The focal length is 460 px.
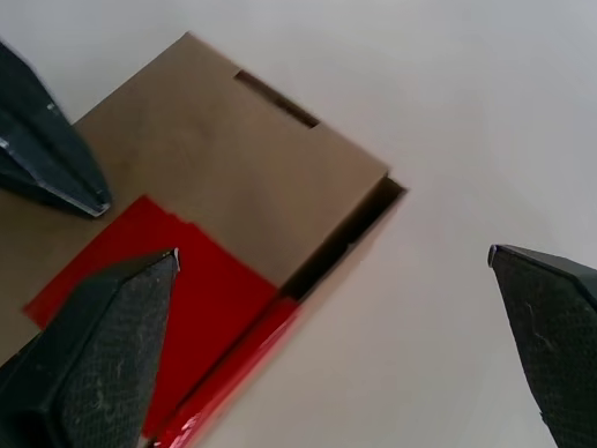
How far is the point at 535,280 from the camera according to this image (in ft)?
0.27

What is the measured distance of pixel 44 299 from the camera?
0.12 m

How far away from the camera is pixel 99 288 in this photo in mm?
74

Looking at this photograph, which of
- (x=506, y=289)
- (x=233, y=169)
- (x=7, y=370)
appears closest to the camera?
(x=7, y=370)

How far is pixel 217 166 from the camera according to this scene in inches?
5.13

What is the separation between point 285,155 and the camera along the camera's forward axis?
0.13 metres

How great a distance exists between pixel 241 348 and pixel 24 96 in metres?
0.08

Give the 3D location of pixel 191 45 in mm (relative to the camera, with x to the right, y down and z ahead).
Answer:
(-35, -58, 149)

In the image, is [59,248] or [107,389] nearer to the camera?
[107,389]

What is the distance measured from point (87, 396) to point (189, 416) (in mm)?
49

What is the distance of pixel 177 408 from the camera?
0.11 meters

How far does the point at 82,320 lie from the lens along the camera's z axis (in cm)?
6.7

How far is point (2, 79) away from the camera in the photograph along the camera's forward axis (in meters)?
0.11

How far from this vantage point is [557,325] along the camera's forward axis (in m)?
0.07

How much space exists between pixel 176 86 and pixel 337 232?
69 millimetres

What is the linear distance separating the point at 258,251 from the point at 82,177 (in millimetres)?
49

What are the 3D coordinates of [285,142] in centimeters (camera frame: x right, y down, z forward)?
(-0.4, -2.4, 13.2)

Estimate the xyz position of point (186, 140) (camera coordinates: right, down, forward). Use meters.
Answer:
(-0.033, -0.025, 0.134)

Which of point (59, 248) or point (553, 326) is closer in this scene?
point (553, 326)

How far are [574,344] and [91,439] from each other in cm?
7.3

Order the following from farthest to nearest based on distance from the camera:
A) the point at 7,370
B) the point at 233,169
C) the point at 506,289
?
the point at 233,169
the point at 506,289
the point at 7,370

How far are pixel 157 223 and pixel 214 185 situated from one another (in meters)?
0.02

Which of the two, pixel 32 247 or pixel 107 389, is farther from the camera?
pixel 32 247
